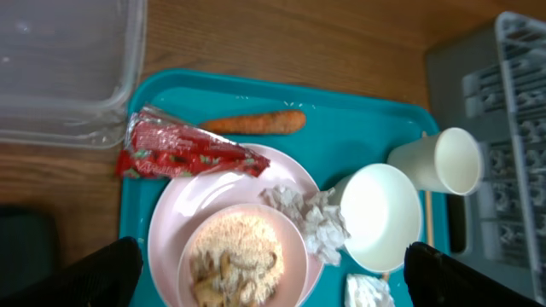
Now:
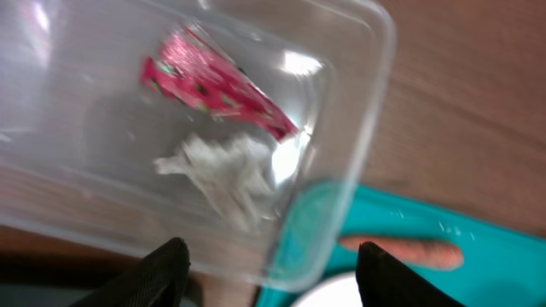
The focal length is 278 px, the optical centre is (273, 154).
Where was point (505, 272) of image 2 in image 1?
[350, 131]
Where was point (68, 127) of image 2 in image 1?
out of view
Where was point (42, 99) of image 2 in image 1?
out of view
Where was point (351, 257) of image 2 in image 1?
hidden
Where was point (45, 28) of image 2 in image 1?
out of view
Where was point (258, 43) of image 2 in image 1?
out of view
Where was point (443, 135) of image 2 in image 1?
[261, 28]
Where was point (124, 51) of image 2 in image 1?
out of view
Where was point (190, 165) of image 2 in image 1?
out of view
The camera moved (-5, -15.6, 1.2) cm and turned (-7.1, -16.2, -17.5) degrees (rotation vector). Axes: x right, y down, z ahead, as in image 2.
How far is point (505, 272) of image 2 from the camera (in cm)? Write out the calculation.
Match in image 1: (350, 131)
Lens distortion: small
With the camera's turn undone = (350, 131) rotated by (7.1, 16.2, 17.5) degrees = (455, 132)
Shift in y = 132 - 272 = -140 px
Pixels from centre = 132 - 154 = -22 px
Depth = (focal length * move down - pixels from centre * move ahead) / shift = (278 * (-15.6) - (-22) * 1.2) / (-140) = (-4336.8 - (-26.4)) / (-140) = -4310.4 / (-140) = 30.8 cm
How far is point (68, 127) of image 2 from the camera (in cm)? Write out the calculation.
Match in image 1: out of view, so can't triangulate
Depth ≈ 24.5 cm
